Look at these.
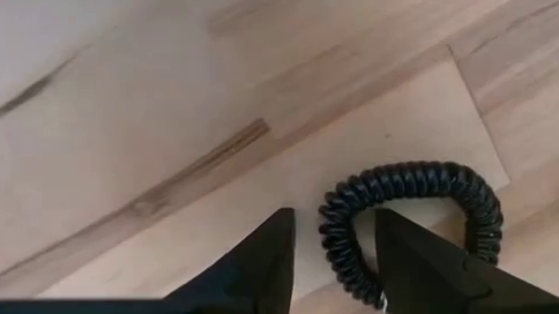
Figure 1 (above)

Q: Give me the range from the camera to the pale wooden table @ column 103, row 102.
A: 93 mm.
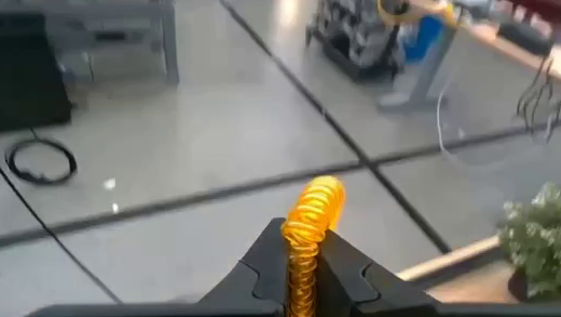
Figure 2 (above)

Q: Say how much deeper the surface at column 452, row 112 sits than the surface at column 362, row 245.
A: The surface at column 452, row 112 is farther by 1168 mm.
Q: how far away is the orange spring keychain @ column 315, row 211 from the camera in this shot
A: Roughly 92 mm.
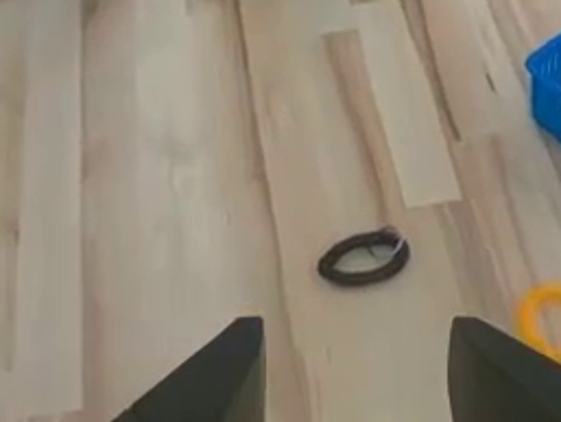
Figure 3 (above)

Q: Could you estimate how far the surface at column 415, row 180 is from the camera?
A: The camera is 511 mm from the surface at column 415, row 180.
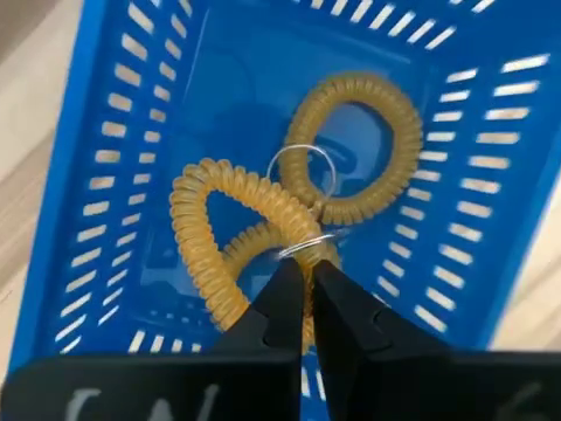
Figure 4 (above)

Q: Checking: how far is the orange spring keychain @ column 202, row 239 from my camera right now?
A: 118 mm or so.
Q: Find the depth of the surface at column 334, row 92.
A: Somewhere near 127 mm.
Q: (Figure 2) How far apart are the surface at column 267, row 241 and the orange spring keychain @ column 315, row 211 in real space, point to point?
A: 15 mm
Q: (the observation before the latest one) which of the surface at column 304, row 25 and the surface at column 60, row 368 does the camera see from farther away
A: Looks like the surface at column 304, row 25.
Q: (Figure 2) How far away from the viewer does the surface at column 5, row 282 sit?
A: That's 1274 mm.
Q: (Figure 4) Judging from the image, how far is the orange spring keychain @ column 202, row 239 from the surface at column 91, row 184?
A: roughly 40 mm
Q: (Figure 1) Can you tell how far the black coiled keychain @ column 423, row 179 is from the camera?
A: It's roughly 92 mm from the lens.
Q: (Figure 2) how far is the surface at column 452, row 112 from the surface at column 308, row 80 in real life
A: Around 1182 mm, point to point.
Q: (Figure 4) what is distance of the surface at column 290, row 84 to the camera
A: The depth is 131 mm.
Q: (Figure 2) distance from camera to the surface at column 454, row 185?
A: The depth is 2176 mm.
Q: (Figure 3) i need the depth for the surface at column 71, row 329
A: The surface at column 71, row 329 sits about 474 mm away.
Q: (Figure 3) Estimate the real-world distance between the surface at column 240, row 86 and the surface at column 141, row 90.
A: Just about 82 mm.
